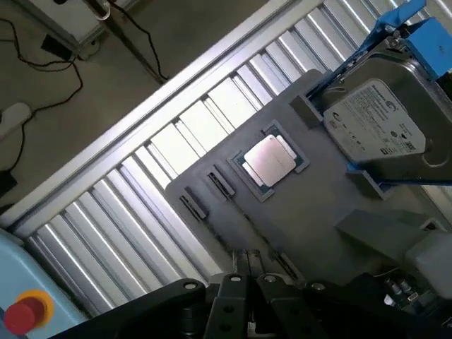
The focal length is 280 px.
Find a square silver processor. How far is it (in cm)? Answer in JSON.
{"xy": [269, 159], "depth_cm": 27.7}
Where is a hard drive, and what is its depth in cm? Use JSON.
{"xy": [378, 119], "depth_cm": 19.7}
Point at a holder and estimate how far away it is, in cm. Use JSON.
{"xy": [311, 211], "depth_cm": 29.0}
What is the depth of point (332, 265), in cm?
29.0
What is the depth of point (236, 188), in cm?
29.0
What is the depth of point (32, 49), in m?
1.188
